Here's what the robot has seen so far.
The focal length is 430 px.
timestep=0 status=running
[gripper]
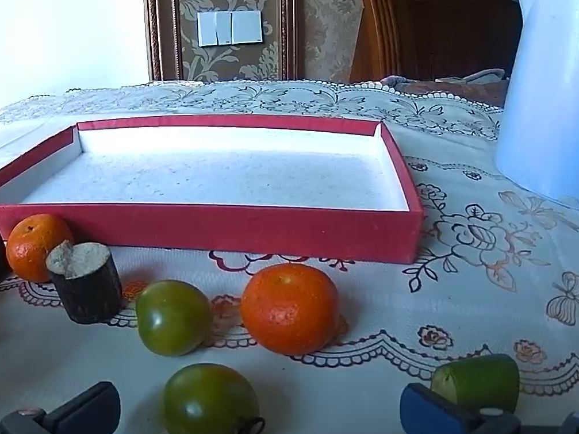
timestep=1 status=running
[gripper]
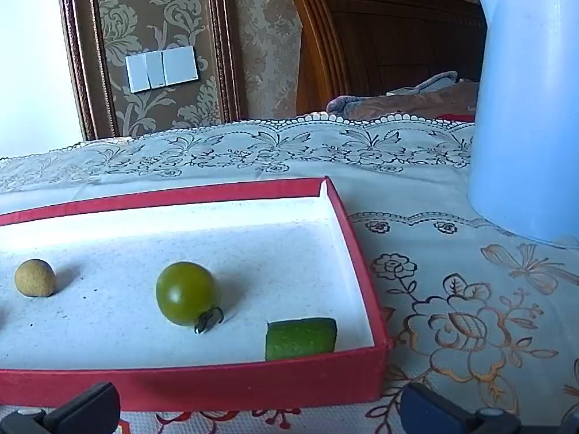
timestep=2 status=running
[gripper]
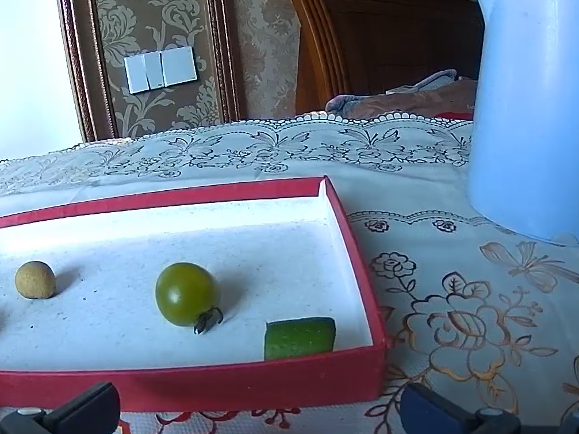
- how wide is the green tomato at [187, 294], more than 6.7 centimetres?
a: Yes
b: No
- b
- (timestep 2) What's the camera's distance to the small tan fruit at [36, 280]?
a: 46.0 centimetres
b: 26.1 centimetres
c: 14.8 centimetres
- b
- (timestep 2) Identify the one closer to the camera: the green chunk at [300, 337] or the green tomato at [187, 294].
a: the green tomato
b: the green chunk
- b
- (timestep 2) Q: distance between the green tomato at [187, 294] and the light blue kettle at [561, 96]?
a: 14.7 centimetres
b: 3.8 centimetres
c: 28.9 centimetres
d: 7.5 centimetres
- c
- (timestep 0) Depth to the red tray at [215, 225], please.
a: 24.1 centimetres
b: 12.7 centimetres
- a
